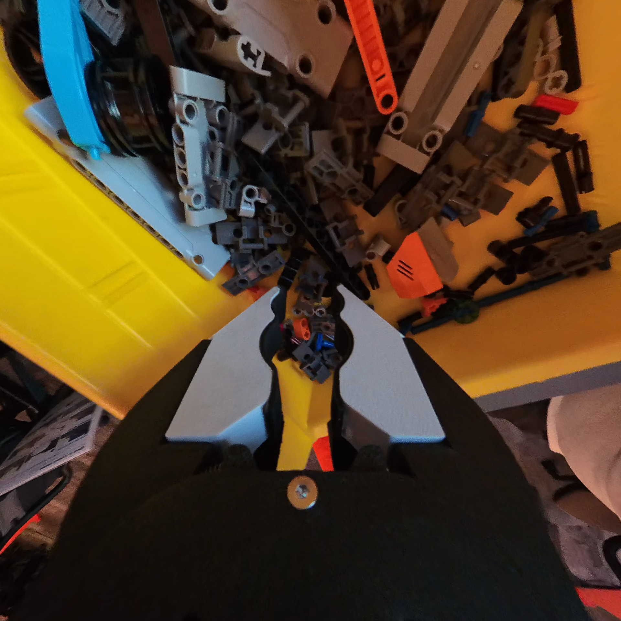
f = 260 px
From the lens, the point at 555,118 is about 108 mm away.
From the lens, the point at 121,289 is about 109 mm away.
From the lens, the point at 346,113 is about 110 mm away.
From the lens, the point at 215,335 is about 97 mm away.
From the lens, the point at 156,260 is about 127 mm away.
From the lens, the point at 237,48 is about 91 mm away.
